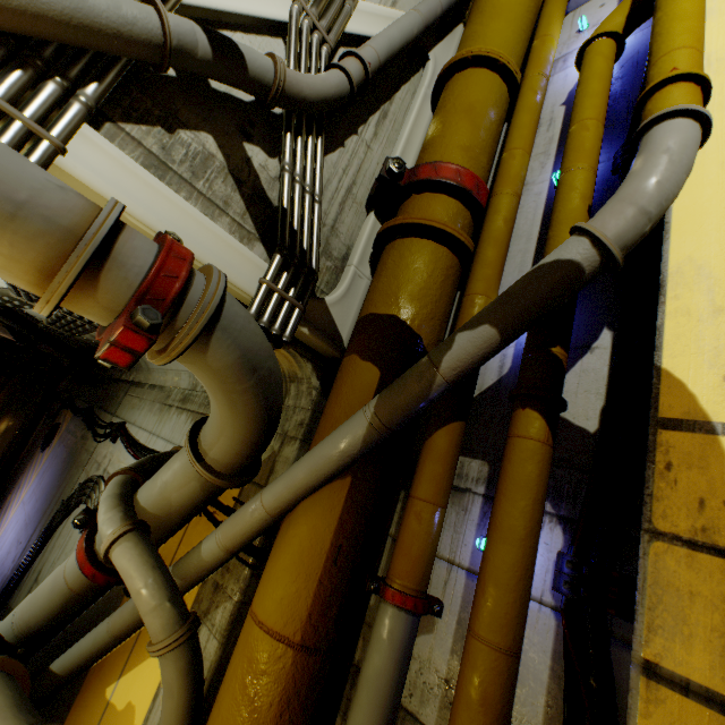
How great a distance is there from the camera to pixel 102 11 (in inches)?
69.6

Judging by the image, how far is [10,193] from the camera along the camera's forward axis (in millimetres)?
1396

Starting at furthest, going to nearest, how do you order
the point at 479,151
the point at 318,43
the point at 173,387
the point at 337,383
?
the point at 173,387, the point at 479,151, the point at 318,43, the point at 337,383

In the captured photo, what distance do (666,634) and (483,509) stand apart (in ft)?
3.59

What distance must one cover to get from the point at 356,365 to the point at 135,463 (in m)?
2.42

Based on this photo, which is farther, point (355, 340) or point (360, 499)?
point (355, 340)

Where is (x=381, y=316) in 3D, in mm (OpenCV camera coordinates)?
(145, -355, 2807)

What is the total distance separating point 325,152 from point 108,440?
6556mm

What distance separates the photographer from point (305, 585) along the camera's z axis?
2.19 metres

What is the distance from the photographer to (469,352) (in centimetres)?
198

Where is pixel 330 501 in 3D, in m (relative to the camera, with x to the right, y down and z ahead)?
(-0.21, 0.90, 2.35)

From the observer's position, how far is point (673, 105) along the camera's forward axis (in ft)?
5.96

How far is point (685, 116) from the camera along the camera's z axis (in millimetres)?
1763

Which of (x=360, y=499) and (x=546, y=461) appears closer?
(x=546, y=461)

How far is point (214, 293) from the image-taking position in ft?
6.22

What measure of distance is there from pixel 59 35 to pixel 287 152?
138 centimetres

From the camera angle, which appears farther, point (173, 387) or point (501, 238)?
point (173, 387)

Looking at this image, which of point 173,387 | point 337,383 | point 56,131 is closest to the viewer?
point 56,131

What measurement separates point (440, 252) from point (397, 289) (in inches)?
20.1

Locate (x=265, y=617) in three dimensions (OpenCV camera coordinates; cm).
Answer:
(-59, 154, 219)

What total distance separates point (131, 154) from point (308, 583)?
110 inches

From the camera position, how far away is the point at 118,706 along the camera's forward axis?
3.12 meters

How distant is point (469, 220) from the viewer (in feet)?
10.6
